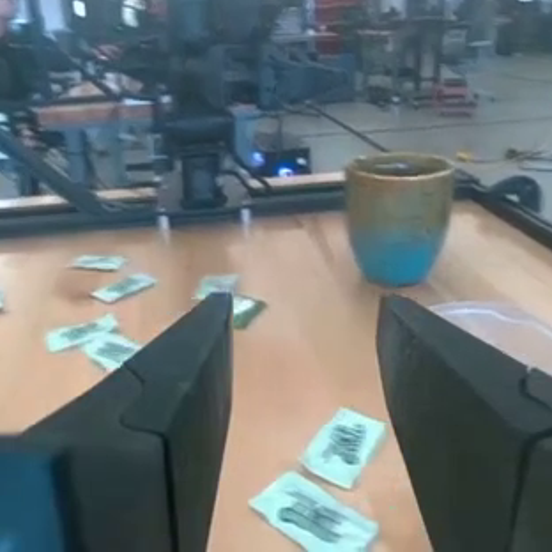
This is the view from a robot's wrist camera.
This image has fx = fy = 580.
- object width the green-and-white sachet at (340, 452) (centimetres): 3.4
